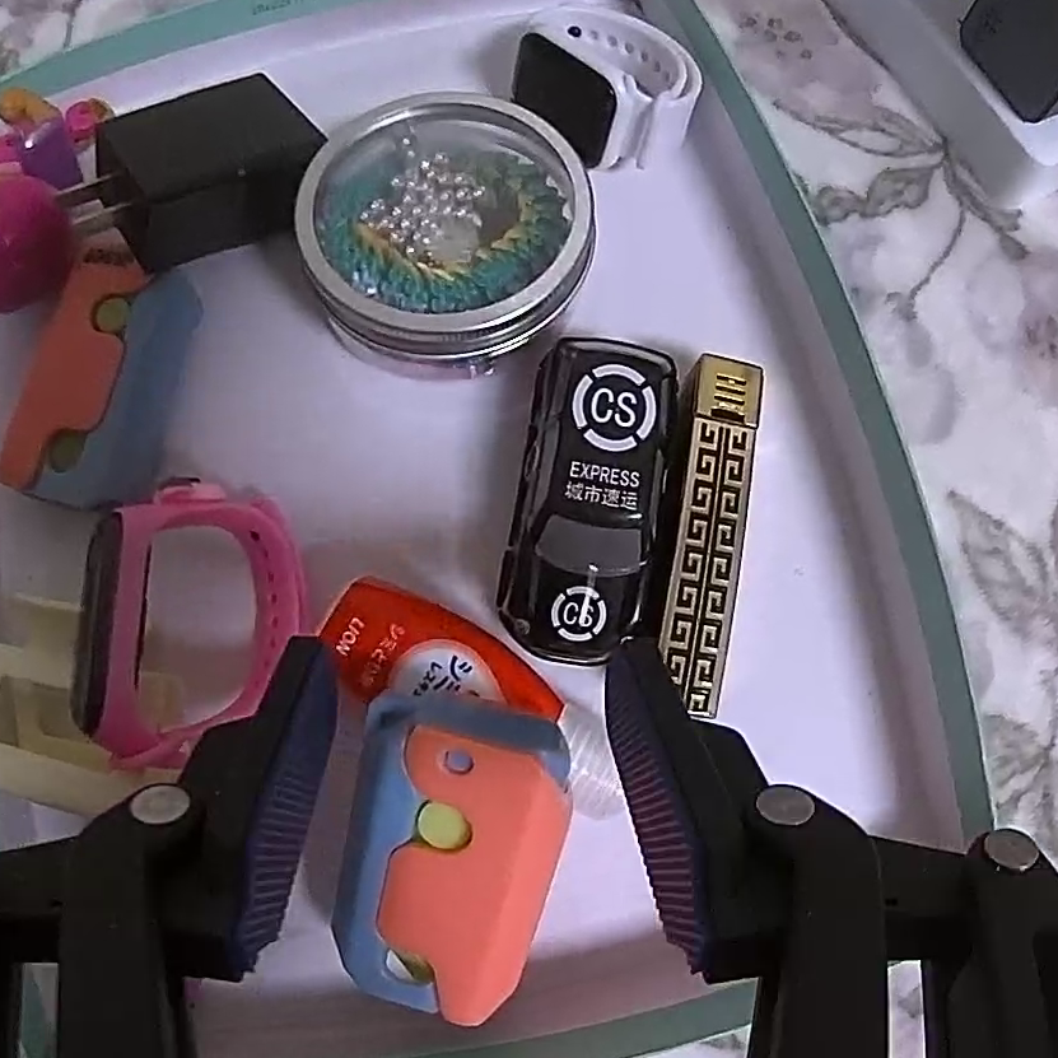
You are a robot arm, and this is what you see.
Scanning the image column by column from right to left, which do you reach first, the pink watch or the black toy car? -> the black toy car
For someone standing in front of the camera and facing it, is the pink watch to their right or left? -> right
